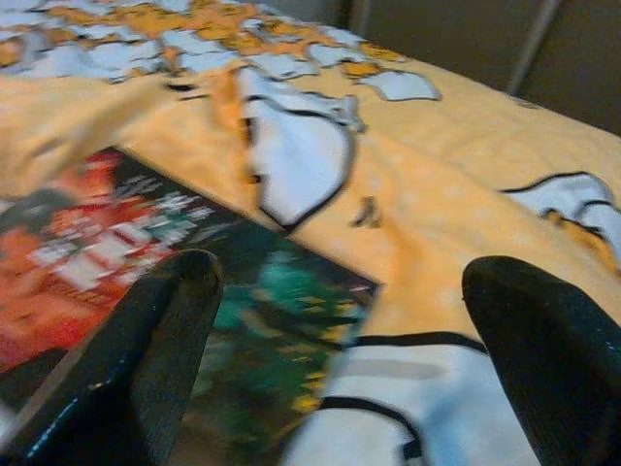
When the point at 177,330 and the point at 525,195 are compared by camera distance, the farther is the point at 525,195.
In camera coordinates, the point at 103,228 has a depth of 220 mm.
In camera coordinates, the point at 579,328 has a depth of 65 mm.
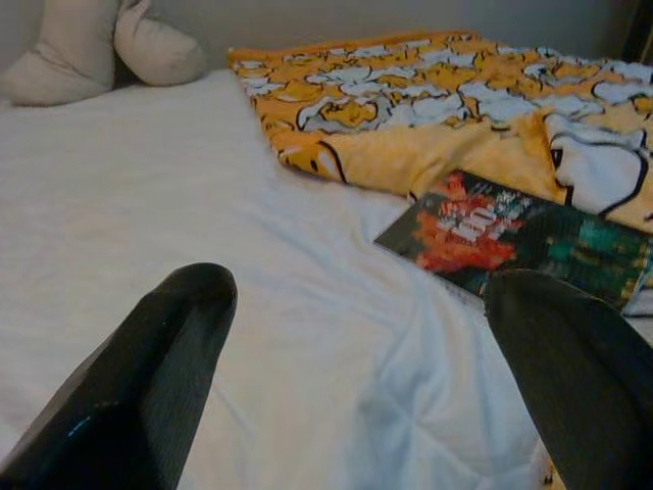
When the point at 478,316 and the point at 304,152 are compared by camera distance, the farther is the point at 304,152.
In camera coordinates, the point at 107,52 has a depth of 989 mm.
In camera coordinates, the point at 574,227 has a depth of 365 mm.
